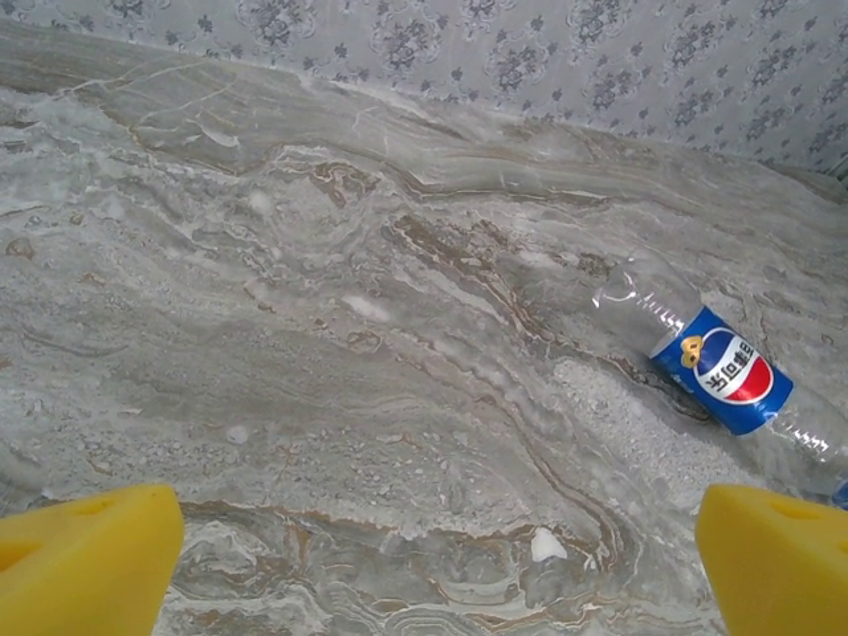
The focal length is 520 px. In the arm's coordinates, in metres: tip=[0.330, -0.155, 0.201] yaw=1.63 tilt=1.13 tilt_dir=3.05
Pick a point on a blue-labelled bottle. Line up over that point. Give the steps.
Blue-labelled bottle: at (787, 427)
Spot straight below the gripper: (310, 634)
Gap right in the picture ≈ 0.286 m
Gap up in the picture ≈ 0.122 m
Picture right, in the arm's axes = (cos(yaw), sin(yaw)) = (cos(1.63), sin(1.63)) = (-0.059, 0.998)
Picture up, in the arm's axes = (-sin(yaw), cos(yaw)) = (-0.998, -0.059)
Move = gap right × picture right + gap up × picture up = 0.286 × (-0.059, 0.998) + 0.122 × (-0.998, -0.059) = (-0.139, 0.278) m
Target = tip + move = (0.330, -0.155) + (-0.139, 0.278) = (0.191, 0.123) m
Length of the move = √((-0.139)² + 0.278²) = 0.311 m
Lined up before moving (within 0.02 m)? 0.311 ≥ 0.02, so no
